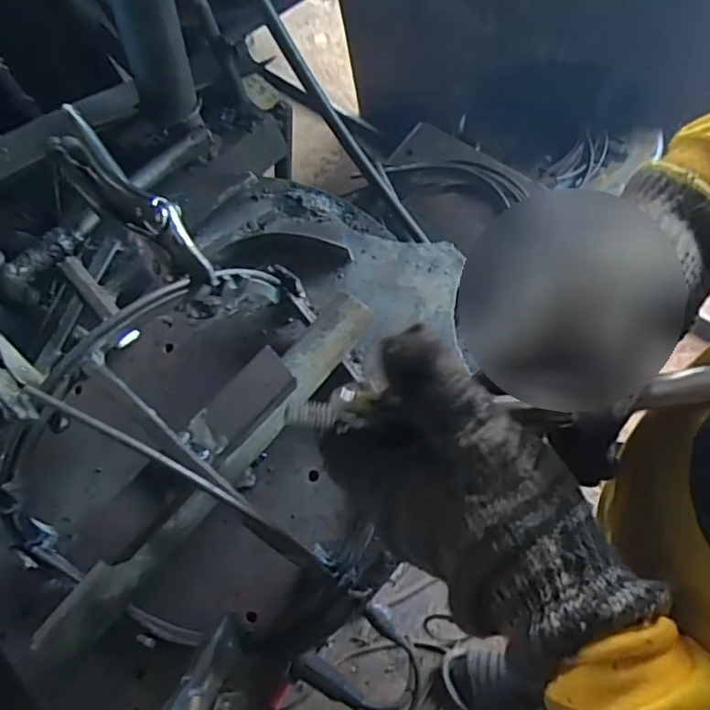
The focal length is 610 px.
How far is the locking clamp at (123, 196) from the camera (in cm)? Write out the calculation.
Edges: (59, 137), (216, 286)
Physical size: about 15.2 cm
Apparent size = sqrt((216 - 59)^2 + (286 - 137)^2) = 216 px
Distance from the camera = focal length * physical size / apparent size = 610 * 15.2 / 216 = 42.9 cm
